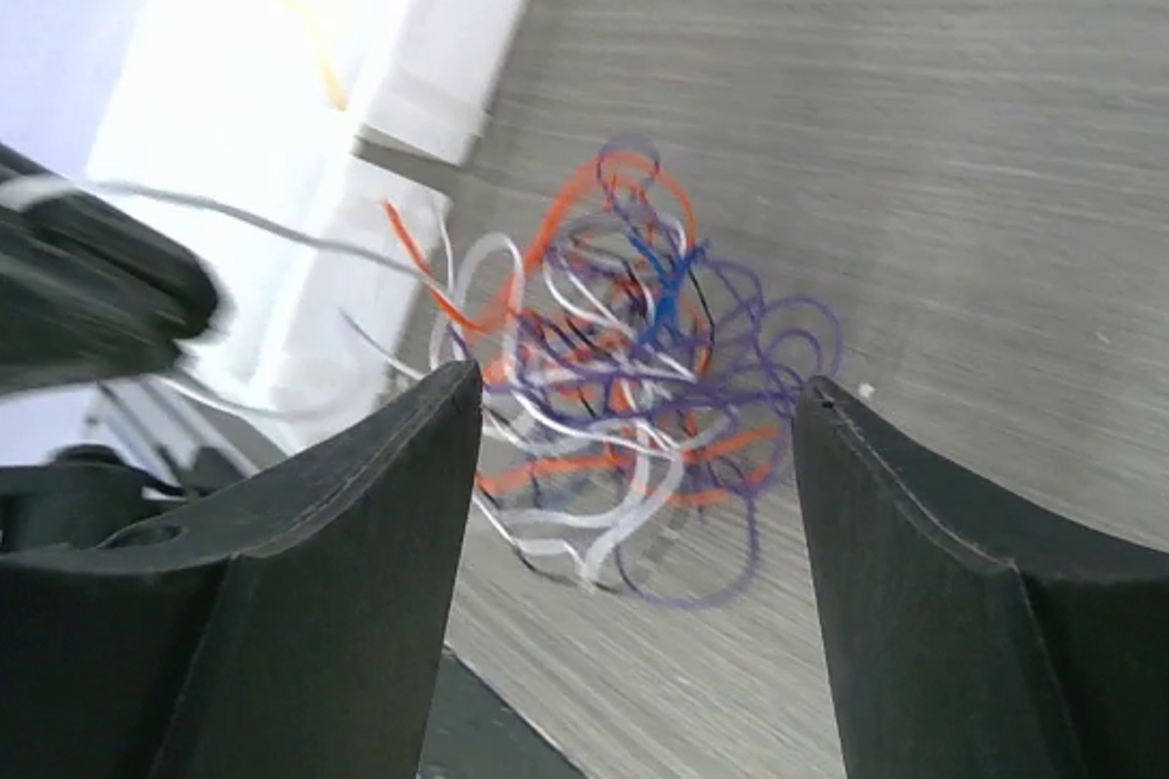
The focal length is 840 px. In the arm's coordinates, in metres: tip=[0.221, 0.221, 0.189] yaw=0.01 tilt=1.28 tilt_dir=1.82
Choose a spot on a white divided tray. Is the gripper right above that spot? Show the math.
White divided tray: at (314, 22)
Going straight down, the gripper lands at: (958, 478)
Offset right in the image ≈ -0.327 m
Offset up in the image ≈ 0.278 m
Image right, in the arm's axes = (cos(yaw), sin(yaw)) = (cos(0.01), sin(0.01)) = (1.000, 0.010)
Image up, in the arm's axes = (-sin(yaw), cos(yaw)) = (-0.010, 1.000)
Move = offset right × image right + offset up × image up = -0.327 × (1.000, 0.010) + 0.278 × (-0.010, 1.000) = (-0.330, 0.275) m
Target = tip + move = (0.221, 0.221) + (-0.330, 0.275) = (-0.109, 0.496) m
Distance to move = √((-0.330)² + 0.275²) = 0.430 m
Lined up (within 0.02 m)? 0.430 ≥ 0.02, so no
